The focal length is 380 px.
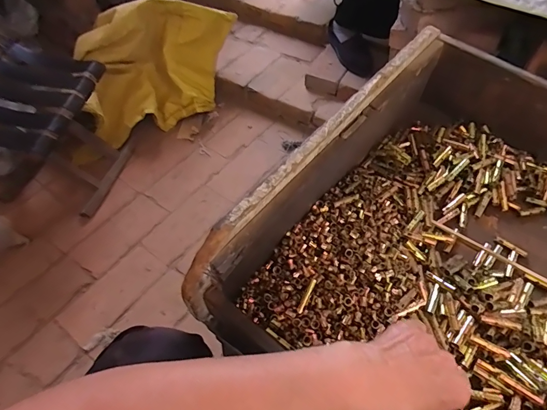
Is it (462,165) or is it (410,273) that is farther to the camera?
(462,165)

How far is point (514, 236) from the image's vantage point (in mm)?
488

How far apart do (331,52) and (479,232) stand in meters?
0.922

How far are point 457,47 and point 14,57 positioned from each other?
2.941 feet

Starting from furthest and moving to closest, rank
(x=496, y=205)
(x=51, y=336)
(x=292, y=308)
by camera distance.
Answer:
(x=51, y=336), (x=496, y=205), (x=292, y=308)

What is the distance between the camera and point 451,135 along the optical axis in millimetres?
557

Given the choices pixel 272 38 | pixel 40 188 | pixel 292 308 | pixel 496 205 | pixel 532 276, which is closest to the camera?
pixel 292 308

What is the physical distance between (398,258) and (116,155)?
0.904 metres

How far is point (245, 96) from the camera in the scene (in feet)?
3.922

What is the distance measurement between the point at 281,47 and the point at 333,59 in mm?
206

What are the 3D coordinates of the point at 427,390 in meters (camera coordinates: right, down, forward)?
(0.124, 0.148, 0.305)

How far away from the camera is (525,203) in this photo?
1.653 ft

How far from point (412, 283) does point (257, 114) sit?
0.876 meters

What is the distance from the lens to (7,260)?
0.839 meters

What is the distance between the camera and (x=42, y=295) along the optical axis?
835 millimetres

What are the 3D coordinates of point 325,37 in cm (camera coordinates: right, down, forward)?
(17.7, -57.0, 126.5)

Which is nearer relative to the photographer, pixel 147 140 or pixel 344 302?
pixel 344 302

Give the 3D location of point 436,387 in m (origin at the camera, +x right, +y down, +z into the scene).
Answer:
(0.132, 0.148, 0.308)

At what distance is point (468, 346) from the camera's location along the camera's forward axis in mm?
401

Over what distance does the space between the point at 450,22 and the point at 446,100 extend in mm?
285

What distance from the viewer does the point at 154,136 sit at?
3.784ft

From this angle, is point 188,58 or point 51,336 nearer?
point 51,336

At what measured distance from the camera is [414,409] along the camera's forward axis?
0.991 ft
